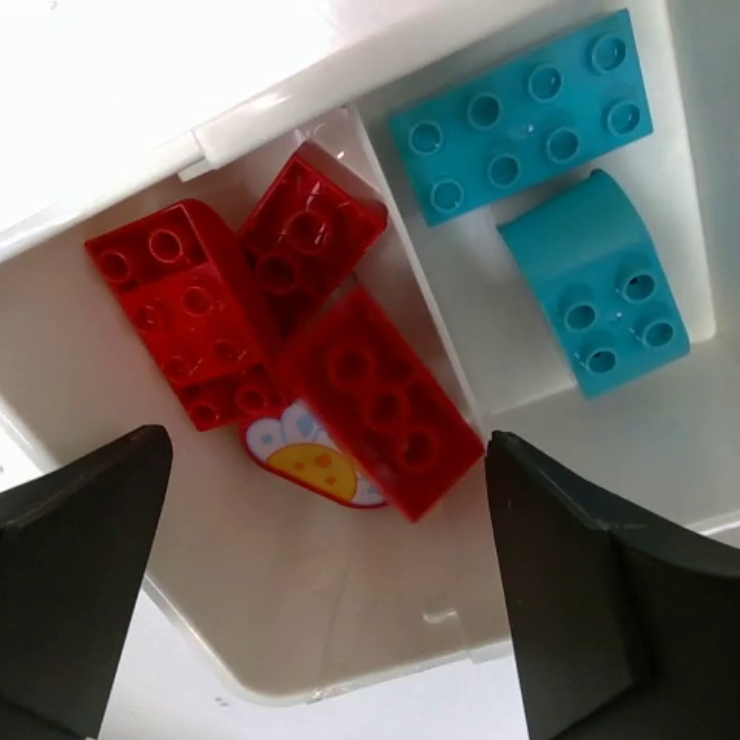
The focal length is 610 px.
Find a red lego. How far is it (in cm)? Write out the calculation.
Pixel: (349, 366)
Edge pixels: (315, 324), (452, 484)
Apparent size = √((452 − 315)² + (484 − 324)²) = 211 px
Real size ≈ 6.2 cm
Distance = focal length × real size ÷ apparent size = 610 × 6.2 ÷ 211 = 17.9 cm
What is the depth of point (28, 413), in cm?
12.4
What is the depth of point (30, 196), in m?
0.191
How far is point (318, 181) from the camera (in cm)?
16.1
